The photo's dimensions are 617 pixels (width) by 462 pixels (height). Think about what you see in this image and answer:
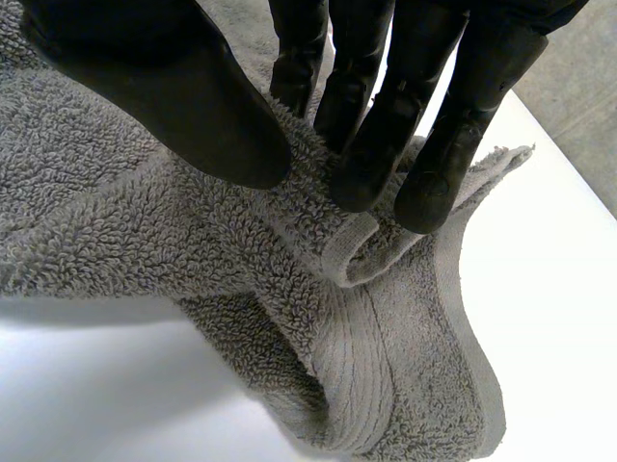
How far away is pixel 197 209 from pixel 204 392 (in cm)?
7.0

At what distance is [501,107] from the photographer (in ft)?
1.915

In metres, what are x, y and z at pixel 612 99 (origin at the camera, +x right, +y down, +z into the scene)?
(0.465, -0.194, 0.569)

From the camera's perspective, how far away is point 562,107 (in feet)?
2.040

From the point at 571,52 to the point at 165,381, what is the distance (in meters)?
0.754

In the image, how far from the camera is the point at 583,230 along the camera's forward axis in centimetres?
46.7

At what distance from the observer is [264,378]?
0.149 metres

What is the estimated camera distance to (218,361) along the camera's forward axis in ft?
0.490

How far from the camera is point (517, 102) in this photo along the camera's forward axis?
0.645 meters

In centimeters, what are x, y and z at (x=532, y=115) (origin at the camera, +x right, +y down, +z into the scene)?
(39.6, -19.7, 65.6)

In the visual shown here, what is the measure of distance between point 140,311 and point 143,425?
4.0 centimetres

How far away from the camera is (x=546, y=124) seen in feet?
2.104

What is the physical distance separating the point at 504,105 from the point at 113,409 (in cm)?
65.9

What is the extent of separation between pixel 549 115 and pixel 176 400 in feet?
2.377

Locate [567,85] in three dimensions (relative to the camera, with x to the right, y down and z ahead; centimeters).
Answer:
(42.9, -23.4, 61.5)

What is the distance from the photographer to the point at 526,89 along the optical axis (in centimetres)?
66.2

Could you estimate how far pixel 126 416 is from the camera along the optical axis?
0.131 meters

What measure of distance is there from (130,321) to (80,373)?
23 mm
